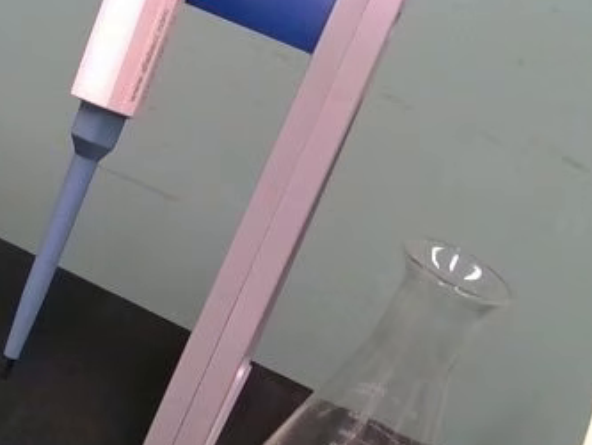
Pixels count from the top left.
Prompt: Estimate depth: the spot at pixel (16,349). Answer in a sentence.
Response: Looking through the camera, the spot at pixel (16,349) is about 24.4 cm away.

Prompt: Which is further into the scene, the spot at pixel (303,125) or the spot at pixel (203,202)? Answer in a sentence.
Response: From the camera's viewpoint, the farther of the spot at pixel (303,125) and the spot at pixel (203,202) is the spot at pixel (203,202).

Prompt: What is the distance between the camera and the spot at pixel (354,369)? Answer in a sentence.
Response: The spot at pixel (354,369) appears at a camera distance of 28.2 cm.

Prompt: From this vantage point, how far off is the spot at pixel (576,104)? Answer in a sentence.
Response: The scene depth at the spot at pixel (576,104) is 62.9 cm.

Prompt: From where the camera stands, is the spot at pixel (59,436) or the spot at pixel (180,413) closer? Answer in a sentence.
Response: From the camera's viewpoint, the closer of the spot at pixel (59,436) and the spot at pixel (180,413) is the spot at pixel (180,413).

